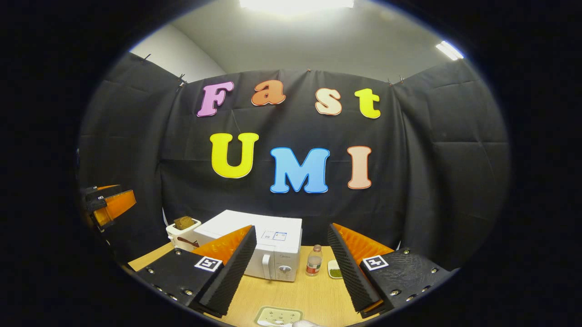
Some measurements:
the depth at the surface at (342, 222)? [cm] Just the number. 80.8
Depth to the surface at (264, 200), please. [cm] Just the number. 84.5
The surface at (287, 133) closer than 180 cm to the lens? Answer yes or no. yes
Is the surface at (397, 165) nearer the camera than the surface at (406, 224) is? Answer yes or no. no
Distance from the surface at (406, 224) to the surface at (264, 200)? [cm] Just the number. 93.4
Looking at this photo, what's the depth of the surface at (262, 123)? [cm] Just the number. 85.0
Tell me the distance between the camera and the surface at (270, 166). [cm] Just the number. 84.9
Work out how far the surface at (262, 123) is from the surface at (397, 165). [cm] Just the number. 94.0
